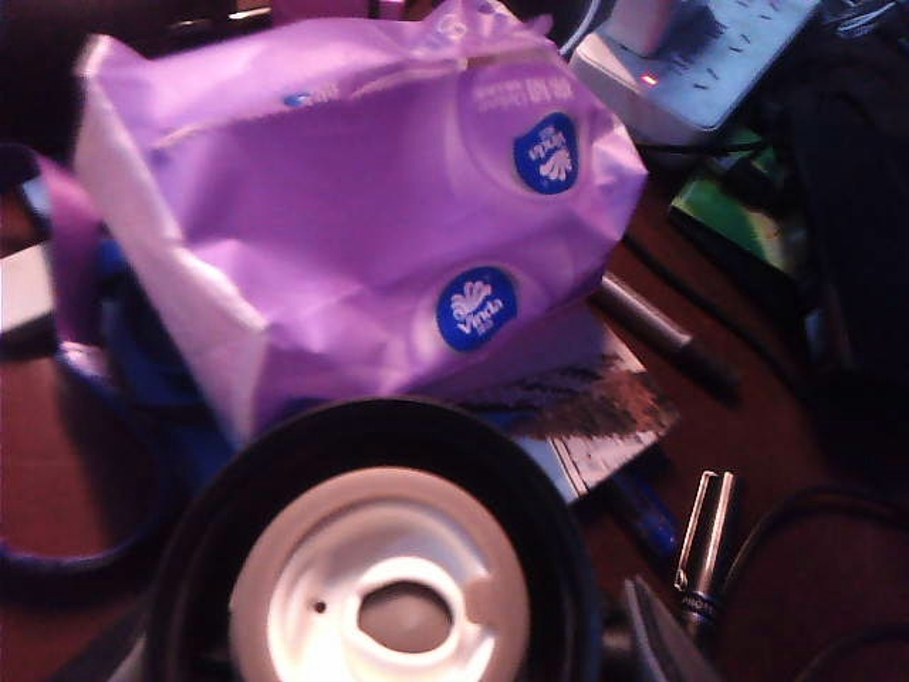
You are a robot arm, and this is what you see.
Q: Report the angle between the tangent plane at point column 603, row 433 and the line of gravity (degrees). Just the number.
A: 80
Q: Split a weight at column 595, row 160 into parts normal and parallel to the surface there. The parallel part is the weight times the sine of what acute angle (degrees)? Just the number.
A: 16
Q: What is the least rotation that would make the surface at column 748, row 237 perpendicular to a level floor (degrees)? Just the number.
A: 85
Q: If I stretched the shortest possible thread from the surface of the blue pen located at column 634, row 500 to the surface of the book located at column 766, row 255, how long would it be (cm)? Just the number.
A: 10.2
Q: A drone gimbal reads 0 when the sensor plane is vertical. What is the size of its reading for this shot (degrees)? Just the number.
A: 59
